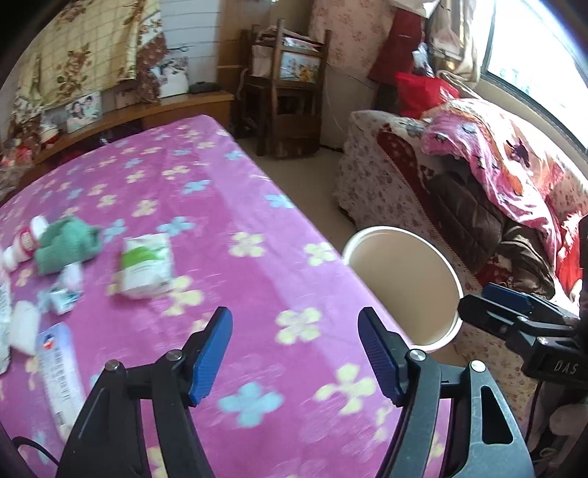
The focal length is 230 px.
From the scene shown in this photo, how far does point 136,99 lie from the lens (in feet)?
3.000

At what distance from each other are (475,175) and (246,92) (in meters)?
1.442

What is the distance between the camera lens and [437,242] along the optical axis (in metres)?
0.579

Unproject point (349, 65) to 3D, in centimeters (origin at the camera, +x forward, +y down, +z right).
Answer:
(107.6, -124.0, 36.9)

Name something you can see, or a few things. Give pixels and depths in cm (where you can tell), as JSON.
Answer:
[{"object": "wooden chair", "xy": [296, 130], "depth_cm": 123.1}, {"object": "small pink-and-white bottle", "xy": [22, 246]}, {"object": "green-and-white tissue pack", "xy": [147, 264], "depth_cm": 18.3}, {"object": "sofa", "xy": [381, 178], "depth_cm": 72.6}, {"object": "pink flowered table", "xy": [228, 264], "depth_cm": 22.2}, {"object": "white barcoded packet", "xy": [58, 374]}]

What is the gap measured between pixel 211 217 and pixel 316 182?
1.024m

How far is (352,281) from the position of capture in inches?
9.11

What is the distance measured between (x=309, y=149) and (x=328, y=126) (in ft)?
0.756

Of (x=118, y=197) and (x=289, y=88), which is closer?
(x=118, y=197)

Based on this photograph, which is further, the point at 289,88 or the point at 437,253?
the point at 289,88

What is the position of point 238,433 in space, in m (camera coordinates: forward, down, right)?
(0.122, 0.131, -0.040)

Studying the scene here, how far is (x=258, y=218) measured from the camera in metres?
0.275

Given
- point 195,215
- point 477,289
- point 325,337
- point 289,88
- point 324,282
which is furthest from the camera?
point 289,88

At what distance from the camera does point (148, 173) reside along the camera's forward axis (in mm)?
322

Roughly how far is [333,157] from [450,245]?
3.874 ft

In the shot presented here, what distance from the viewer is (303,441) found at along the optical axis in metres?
0.124

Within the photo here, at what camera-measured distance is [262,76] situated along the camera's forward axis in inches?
40.89

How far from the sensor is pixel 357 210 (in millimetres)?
910
